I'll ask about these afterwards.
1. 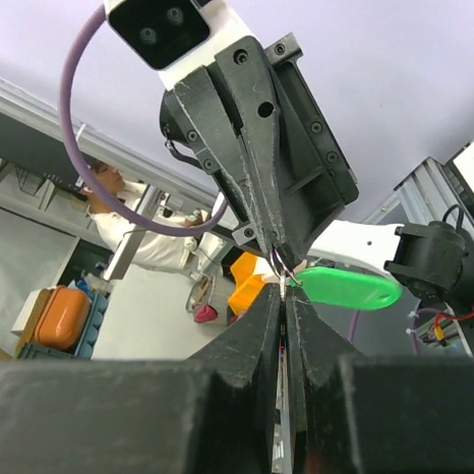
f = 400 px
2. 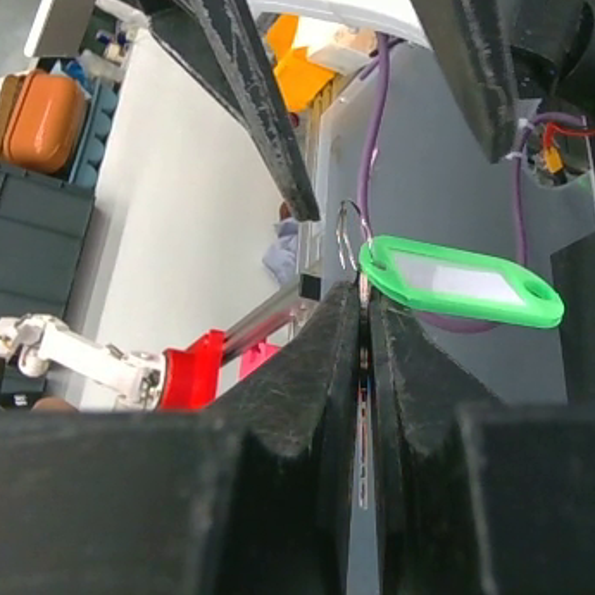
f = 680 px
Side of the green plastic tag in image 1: right.
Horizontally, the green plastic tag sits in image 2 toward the right.
